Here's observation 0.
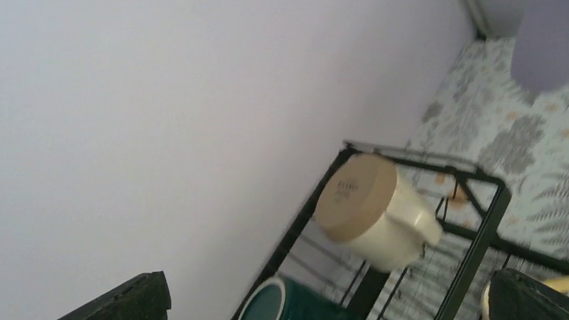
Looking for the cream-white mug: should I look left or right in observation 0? right
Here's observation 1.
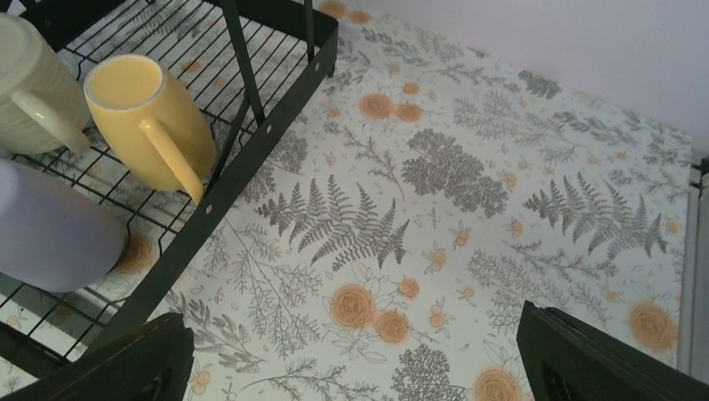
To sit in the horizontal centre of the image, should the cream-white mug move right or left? right
